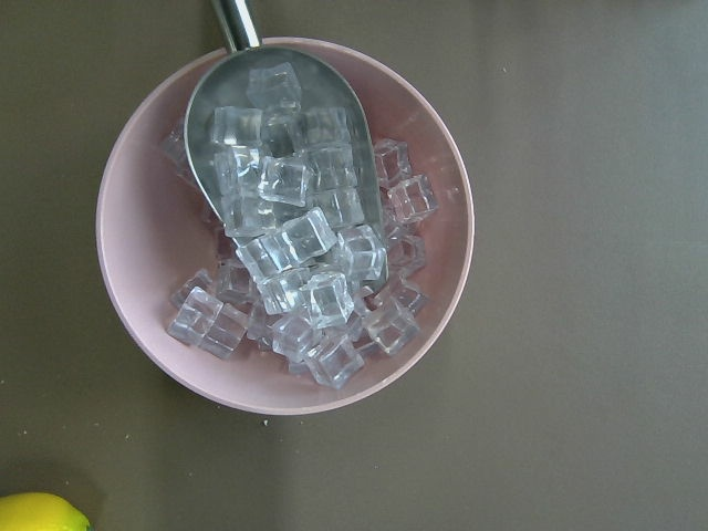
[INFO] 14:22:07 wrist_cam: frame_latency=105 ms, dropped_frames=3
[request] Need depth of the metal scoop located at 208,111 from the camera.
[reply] 27 centimetres
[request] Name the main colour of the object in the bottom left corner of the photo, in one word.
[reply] Yellow
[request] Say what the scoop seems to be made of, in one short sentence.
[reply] The scoop seems to be made of metal.
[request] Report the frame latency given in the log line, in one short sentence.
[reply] The frame latency is 105 ms.
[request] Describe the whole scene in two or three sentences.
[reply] A round pink bowl holding clear, ice-like cubes sits on a plain grey-brown surface, seen from above. A metal scoop rests in the bowl with many of the cubes on it. Part of a yellow object shows in the bottom left corner, and a few small crumbs or specks are scattered on the surface.
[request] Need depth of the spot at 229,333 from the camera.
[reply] 30 centimetres
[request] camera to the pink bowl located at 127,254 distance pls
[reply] 28 centimetres
